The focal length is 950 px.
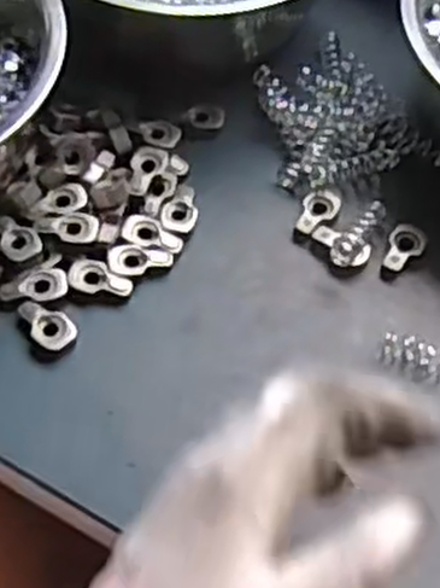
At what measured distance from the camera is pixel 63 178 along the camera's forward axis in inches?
17.61

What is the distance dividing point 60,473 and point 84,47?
220mm

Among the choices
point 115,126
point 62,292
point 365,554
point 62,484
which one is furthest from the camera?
point 115,126

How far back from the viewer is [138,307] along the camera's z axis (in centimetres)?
43.3

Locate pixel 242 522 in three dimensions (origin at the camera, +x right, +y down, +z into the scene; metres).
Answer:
(0.007, 0.066, 0.275)

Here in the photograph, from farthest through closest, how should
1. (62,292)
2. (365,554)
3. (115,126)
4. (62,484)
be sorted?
(115,126)
(62,292)
(62,484)
(365,554)

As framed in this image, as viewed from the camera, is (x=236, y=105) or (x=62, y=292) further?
(x=236, y=105)

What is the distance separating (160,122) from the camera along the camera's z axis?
47.7cm

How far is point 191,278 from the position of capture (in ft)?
1.455

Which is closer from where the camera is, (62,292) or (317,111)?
(62,292)

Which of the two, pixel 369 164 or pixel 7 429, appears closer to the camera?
pixel 7 429

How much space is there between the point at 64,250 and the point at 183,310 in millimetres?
62

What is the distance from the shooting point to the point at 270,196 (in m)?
0.474

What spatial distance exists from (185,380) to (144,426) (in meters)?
0.028

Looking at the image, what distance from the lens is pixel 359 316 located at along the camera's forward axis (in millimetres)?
440

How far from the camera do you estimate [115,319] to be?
16.83 inches

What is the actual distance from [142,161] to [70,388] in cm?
12.2

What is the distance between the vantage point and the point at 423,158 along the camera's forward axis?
0.478 m

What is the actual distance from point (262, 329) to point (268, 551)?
16.7cm

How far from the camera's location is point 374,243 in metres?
0.458

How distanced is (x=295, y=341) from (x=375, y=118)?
0.129m

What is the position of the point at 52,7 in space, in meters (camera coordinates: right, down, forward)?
(-0.076, -0.129, 0.427)

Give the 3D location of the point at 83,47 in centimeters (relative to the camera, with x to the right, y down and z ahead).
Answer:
(-7.0, -12.6, 48.3)
